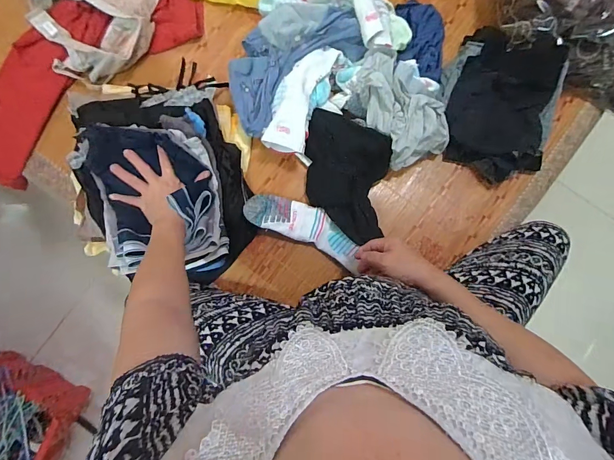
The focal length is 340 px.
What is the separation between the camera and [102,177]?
61.6cm

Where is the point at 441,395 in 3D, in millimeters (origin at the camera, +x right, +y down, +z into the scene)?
(94, 117, 243)

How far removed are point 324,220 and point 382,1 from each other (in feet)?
1.433

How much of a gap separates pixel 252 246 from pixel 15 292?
137.6 cm

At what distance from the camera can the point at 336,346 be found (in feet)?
1.015

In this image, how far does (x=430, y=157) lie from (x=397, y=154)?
110 millimetres

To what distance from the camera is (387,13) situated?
0.671 m

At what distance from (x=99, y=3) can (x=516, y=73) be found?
2.707 ft

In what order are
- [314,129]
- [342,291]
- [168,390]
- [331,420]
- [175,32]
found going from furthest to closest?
[175,32], [314,129], [342,291], [168,390], [331,420]

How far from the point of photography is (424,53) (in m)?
0.676

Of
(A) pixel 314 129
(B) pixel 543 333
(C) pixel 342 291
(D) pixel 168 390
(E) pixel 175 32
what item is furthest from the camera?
(B) pixel 543 333

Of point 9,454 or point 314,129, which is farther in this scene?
point 9,454

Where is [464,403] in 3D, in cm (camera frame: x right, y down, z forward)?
(10.8, 12.0, 23.7)

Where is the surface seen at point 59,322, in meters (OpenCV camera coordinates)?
(-0.803, 0.302, 1.119)

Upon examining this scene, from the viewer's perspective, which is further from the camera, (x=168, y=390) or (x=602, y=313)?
(x=602, y=313)

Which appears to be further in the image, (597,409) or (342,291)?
(342,291)

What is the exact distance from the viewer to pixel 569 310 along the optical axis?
59.75 inches

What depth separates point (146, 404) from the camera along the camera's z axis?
0.921ft

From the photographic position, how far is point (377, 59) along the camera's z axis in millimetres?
627

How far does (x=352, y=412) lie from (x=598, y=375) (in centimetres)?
176.6

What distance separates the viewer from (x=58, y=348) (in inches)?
43.83

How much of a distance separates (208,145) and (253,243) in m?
0.205

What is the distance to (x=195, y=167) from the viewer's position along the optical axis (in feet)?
2.074
